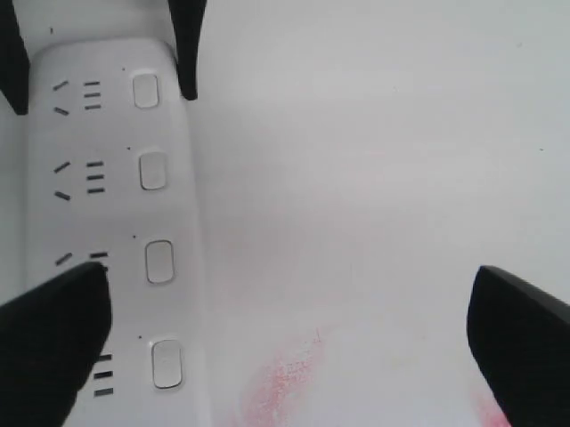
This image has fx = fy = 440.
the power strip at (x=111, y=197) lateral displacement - left by 8 centimeters
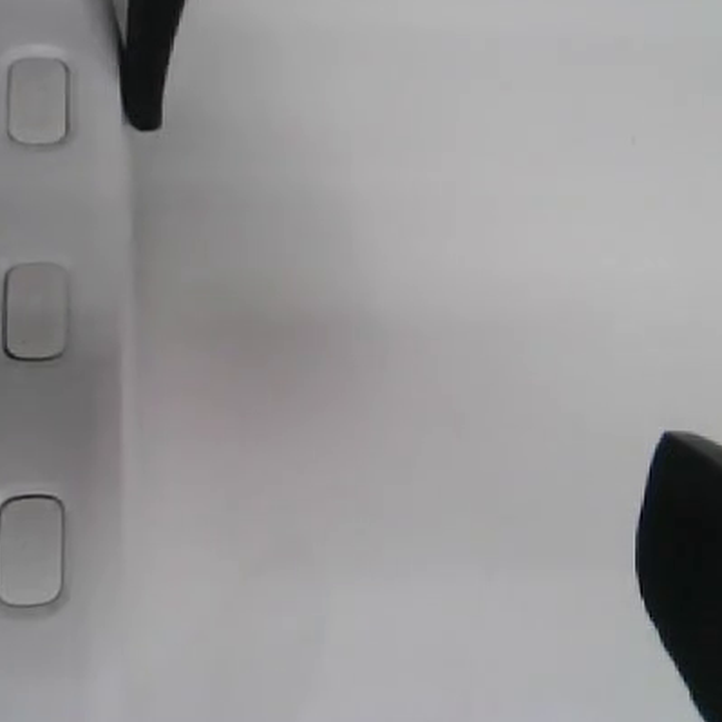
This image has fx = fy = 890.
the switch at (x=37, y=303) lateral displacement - left by 4 centimeters
